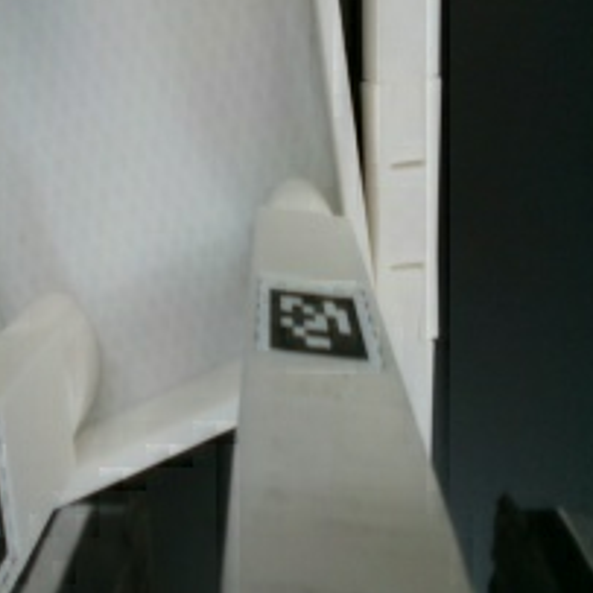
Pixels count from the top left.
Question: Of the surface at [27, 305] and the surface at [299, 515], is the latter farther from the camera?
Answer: No.

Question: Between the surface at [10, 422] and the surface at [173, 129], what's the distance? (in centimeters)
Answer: 8.1

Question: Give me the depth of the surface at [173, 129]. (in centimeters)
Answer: 17.9

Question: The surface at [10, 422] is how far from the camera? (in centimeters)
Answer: 13.2

